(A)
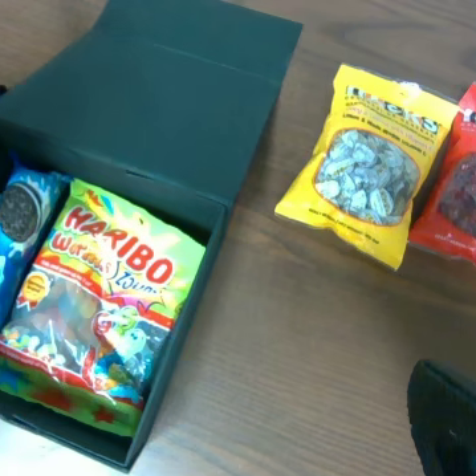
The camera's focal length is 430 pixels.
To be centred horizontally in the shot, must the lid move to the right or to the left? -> right
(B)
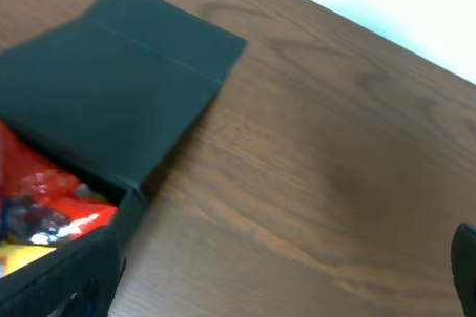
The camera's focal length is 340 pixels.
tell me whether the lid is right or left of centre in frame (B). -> left
